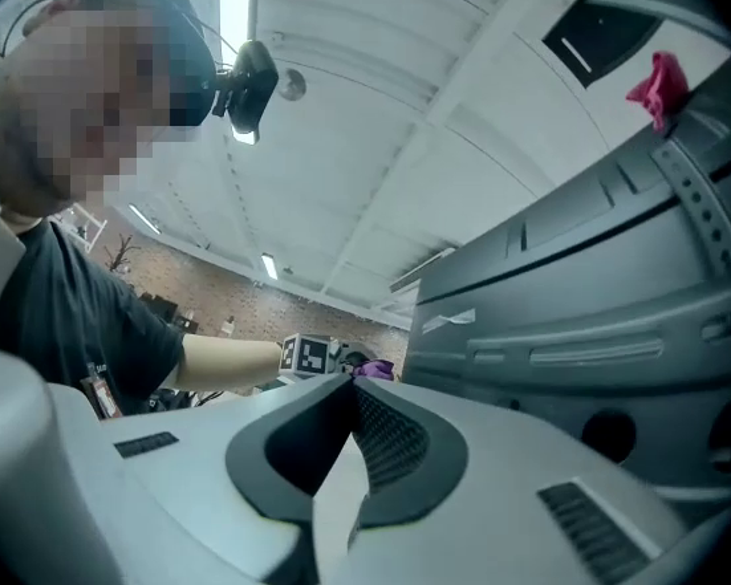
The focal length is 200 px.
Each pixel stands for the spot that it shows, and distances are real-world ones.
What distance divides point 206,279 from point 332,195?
11.543ft

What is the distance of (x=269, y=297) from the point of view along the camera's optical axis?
407.6cm

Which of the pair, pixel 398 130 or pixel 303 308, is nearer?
pixel 398 130

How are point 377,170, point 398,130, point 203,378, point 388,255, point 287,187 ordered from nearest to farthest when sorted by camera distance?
1. point 203,378
2. point 398,130
3. point 377,170
4. point 287,187
5. point 388,255

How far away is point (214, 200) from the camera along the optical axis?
7.210 feet

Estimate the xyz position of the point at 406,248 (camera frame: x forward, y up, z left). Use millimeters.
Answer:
(2487, 558, -531)

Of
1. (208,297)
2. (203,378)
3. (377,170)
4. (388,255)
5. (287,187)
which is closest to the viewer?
(203,378)

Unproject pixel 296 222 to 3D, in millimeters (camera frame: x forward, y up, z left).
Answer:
(2447, 932, 917)

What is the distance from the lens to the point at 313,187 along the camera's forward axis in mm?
1827

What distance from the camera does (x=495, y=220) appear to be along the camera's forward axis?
5.472 ft

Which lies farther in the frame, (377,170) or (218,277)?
(218,277)

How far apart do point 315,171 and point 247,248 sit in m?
2.22

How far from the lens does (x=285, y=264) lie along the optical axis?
3.85m

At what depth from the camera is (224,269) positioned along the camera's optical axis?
3.73 metres

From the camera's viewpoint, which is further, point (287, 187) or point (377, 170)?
point (287, 187)

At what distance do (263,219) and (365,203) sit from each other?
62.09 inches

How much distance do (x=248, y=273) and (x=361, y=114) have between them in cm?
391.8

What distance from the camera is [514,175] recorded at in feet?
3.89

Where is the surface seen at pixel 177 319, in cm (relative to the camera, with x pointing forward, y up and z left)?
(292.3, -58.9, 361.3)

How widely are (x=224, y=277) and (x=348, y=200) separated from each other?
342.0 cm

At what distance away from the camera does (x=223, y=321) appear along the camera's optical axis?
350.7 centimetres

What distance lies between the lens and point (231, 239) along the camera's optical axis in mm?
3187

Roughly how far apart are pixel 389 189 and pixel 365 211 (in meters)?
0.44
